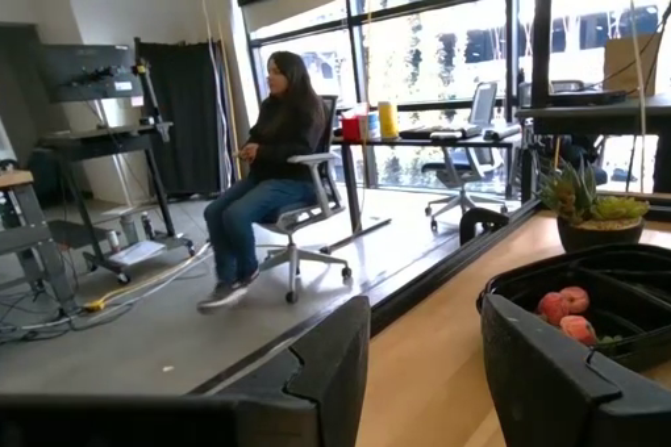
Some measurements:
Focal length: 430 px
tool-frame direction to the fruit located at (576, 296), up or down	down
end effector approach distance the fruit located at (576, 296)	0.277 metres
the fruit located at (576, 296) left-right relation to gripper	right
